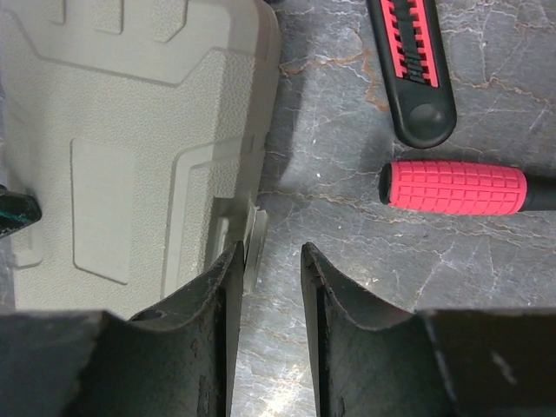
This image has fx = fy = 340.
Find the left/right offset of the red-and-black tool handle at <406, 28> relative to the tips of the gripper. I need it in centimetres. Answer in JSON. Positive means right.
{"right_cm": 5.4}
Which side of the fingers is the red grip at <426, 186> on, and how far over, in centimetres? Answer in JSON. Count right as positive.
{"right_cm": 6.4}
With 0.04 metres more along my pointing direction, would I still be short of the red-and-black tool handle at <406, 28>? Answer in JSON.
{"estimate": true}
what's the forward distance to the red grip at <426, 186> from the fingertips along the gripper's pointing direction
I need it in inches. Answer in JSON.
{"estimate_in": 0.5}
